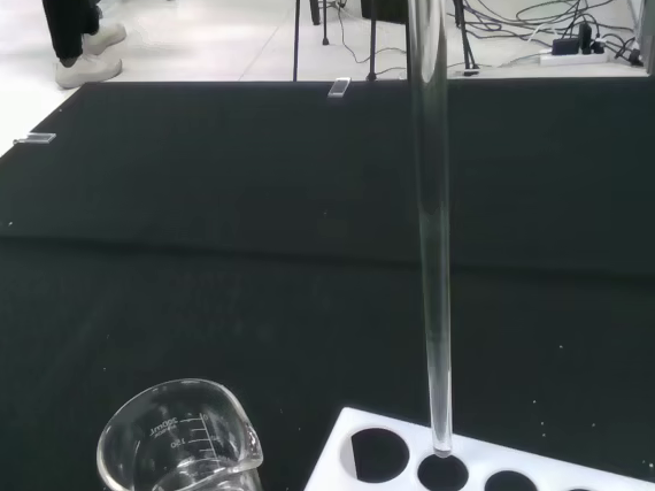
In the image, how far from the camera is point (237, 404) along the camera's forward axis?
0.327 m

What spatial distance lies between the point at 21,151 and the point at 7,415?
0.402m

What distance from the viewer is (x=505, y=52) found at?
263.7 centimetres

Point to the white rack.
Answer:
(491,481)

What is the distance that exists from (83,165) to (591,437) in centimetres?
56.4

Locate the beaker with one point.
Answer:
(183, 462)

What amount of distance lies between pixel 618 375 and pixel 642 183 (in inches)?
9.10

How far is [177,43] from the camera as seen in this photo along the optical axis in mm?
3031

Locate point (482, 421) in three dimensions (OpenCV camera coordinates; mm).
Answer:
(94, 107, 429)

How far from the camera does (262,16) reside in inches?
125.14

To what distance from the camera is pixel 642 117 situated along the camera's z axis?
0.700 m

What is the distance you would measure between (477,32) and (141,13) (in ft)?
5.278

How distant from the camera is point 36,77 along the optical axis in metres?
2.877

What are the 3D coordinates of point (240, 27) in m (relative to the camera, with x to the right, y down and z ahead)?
(-0.380, -0.958, 3.103)

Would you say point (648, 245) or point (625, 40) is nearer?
point (648, 245)

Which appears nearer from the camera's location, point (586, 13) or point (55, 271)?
point (55, 271)

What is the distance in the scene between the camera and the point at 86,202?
2.234 ft

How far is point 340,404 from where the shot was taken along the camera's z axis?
449mm

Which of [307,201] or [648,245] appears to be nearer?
[648,245]
